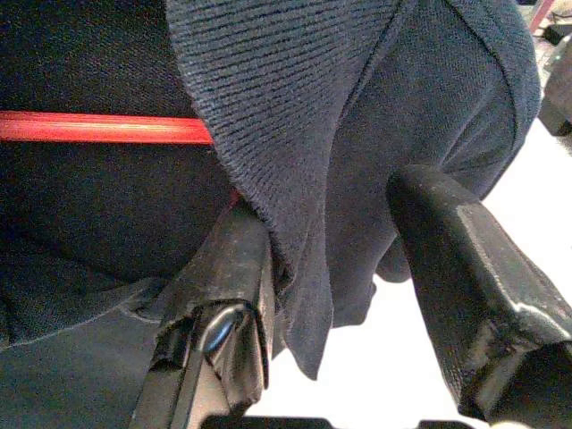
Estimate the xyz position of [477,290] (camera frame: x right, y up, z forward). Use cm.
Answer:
(3.0, -1.3, 5.8)

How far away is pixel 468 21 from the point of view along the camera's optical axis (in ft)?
0.339

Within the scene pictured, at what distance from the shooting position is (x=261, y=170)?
0.072 metres

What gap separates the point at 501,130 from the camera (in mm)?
136

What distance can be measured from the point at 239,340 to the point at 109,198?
93mm

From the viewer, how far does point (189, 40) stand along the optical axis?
0.060m

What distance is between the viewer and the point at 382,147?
128 millimetres

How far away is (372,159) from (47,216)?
0.123 meters

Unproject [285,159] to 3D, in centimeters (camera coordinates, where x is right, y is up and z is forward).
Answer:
(-0.1, 1.1, 7.8)

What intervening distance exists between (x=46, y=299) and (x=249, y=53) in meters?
0.131

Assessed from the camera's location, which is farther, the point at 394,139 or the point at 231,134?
the point at 394,139

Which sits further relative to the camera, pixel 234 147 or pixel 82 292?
pixel 82 292

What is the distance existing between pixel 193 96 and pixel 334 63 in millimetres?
35

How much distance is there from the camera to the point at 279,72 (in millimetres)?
69

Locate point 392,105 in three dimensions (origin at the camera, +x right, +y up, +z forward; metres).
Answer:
(0.033, 0.034, 0.117)

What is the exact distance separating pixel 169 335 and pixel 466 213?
0.058 meters

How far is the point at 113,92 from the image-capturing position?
0.344 feet

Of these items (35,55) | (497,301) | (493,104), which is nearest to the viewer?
(497,301)

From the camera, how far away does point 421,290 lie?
7.7 centimetres

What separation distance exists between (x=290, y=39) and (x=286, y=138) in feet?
0.062

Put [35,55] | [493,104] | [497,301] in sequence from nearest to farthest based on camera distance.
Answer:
[497,301], [35,55], [493,104]

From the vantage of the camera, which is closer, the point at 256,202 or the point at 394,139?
the point at 256,202

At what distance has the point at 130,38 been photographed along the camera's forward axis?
0.097 meters
